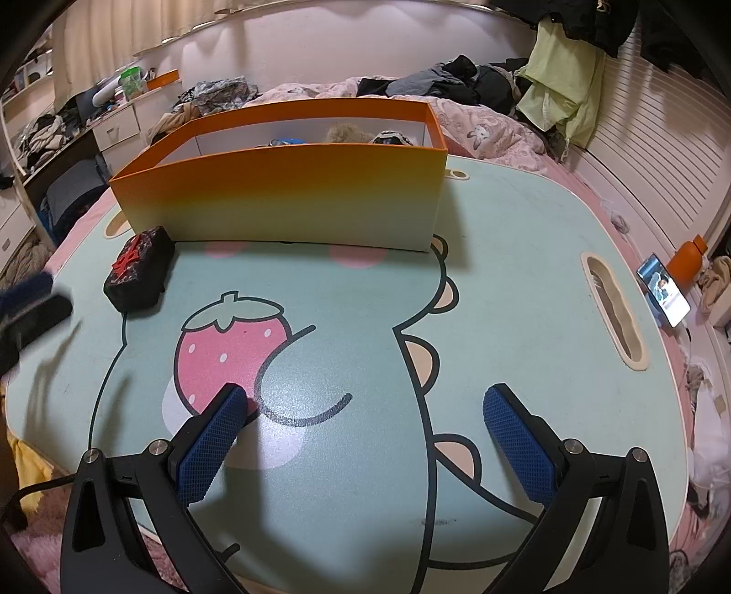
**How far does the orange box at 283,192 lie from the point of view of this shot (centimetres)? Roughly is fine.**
About 14cm

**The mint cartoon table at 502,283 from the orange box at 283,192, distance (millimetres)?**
About 133mm

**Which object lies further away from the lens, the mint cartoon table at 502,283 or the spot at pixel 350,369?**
The mint cartoon table at 502,283

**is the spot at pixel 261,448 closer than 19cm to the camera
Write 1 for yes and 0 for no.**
1

